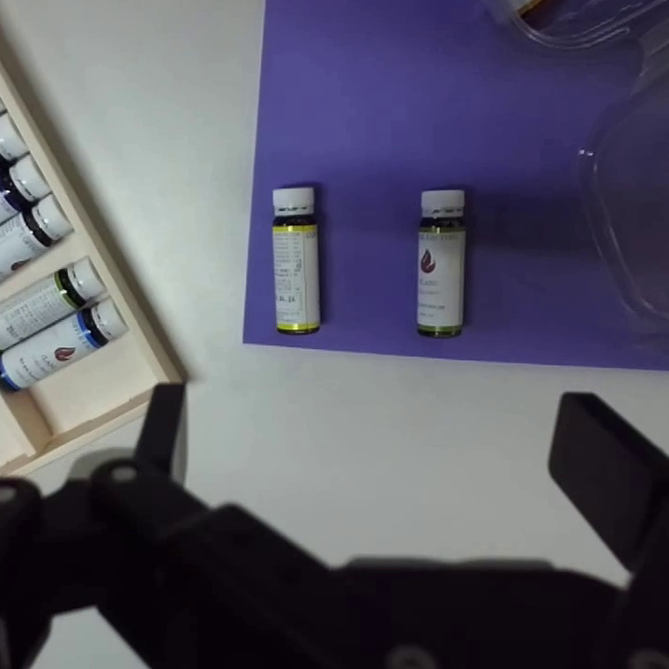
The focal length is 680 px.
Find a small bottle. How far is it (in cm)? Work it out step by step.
Position in the image: (442, 224)
Edges: (438, 337), (443, 191)
Apparent size = √((443 - 438)² + (337 - 191)²) = 146 px
Actual size ≈ 7.7 cm
Distance from the camera = focal length × actual size / apparent size = 680 × 7.7 / 146 = 35.9 cm
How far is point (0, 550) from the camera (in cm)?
9.5
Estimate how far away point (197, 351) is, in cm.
40.1
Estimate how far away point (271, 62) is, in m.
0.363
